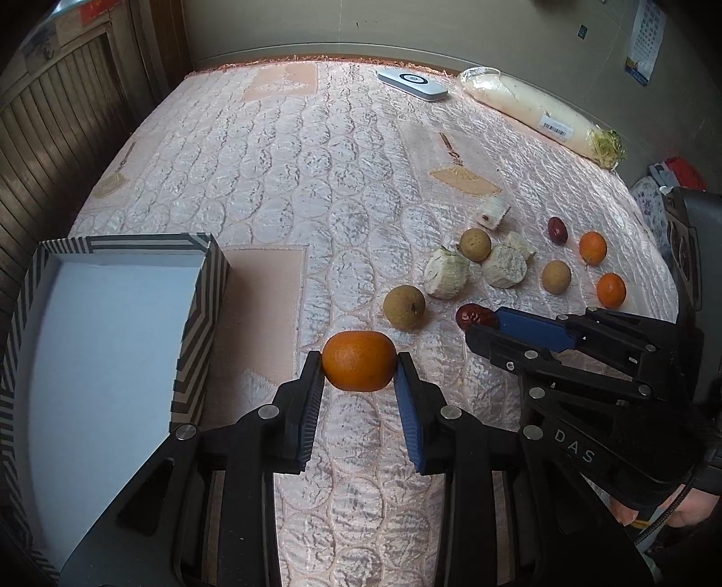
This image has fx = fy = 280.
camera to the point at x=344, y=409 longer than camera to the point at x=313, y=421? (Y/N)
Y.

Can you tell how far the point at x=208, y=245 is from the camera? Reply in plain English.
The picture puts the point at x=208, y=245 at a depth of 0.137 m.

The point at x=353, y=514 or the point at x=209, y=357: which one is farther away from the camera? Reply in plain English.
Checking the point at x=353, y=514 against the point at x=209, y=357, the farther from the camera turns out to be the point at x=209, y=357.

Range to the point at x=280, y=413? Reply in plain English.
The point at x=280, y=413 appears at a camera distance of 0.078 m.

Is the point at x=377, y=134 at less than 0.2 m from the camera? (Y/N)
N.

